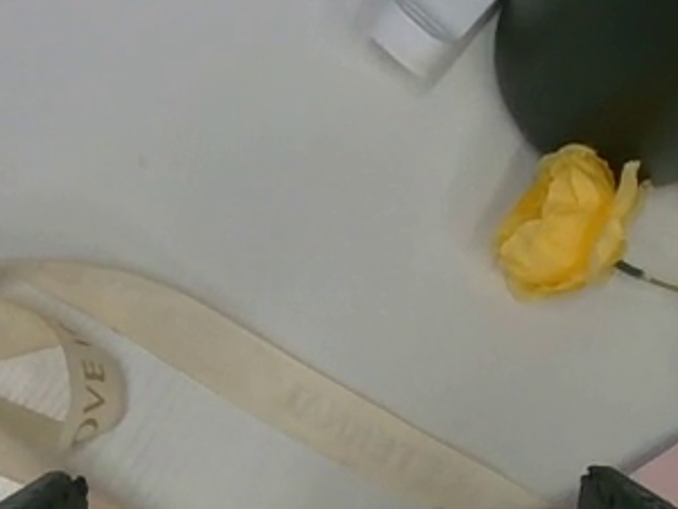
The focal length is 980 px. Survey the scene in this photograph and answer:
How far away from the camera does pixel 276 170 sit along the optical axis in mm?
358

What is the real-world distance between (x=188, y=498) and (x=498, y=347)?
4.86 inches

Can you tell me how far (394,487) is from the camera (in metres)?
0.338

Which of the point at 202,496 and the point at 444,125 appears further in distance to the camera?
the point at 444,125

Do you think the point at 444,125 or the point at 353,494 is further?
the point at 444,125

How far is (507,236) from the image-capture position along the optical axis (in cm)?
34.1

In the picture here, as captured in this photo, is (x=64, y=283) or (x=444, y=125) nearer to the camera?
(x=64, y=283)

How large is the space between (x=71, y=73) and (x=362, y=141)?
10.6cm

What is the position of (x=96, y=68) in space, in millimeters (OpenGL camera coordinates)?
(-86, 65, -356)

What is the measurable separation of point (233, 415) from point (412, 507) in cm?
7.1

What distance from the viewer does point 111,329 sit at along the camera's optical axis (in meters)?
0.332

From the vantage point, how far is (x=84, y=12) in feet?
1.183

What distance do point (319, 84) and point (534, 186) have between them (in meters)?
0.087

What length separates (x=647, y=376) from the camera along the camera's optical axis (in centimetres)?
36.2

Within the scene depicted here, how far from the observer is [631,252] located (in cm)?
37.2

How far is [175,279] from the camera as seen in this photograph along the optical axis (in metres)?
0.343

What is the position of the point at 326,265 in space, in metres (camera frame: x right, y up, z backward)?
(-0.005, -0.005, -0.353)

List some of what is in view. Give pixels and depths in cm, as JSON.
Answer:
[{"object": "beige ribbon", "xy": [204, 358], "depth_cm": 33.7}]
